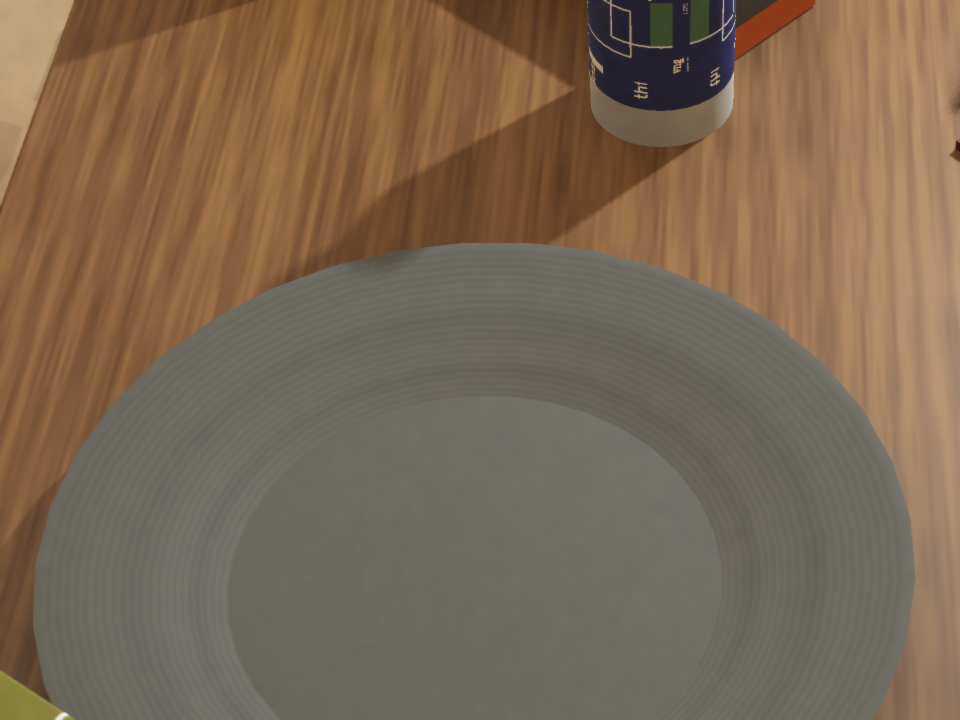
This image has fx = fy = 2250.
Q1. What distance is the plate at x=478, y=509 from the camera at (cm)?
A1. about 61 cm

Q2. From where this photo was taken, how far away is point x=127, y=707 (cm)?
A2. about 56 cm

Q3. Can you tell if point x=667, y=470 is more than 130 cm away from the camera? Write 1 for yes and 0 for no.
A3. 0

Q4. Please tell me the depth of point x=57, y=550 as seen from the camera. Measure in cm.
A4. about 59 cm

Q5. Say the depth of point x=162, y=522. Measure in cm.
A5. about 61 cm

Q6. Find the distance between point x=481, y=671 and the camera. Measure in cm.
A6. about 57 cm

Q7. I want to know how far point x=572, y=609 is from the camera. Measure in cm.
A7. about 59 cm

Q8. What distance separates point x=544, y=298 from the camera (cm)?
A8. about 65 cm

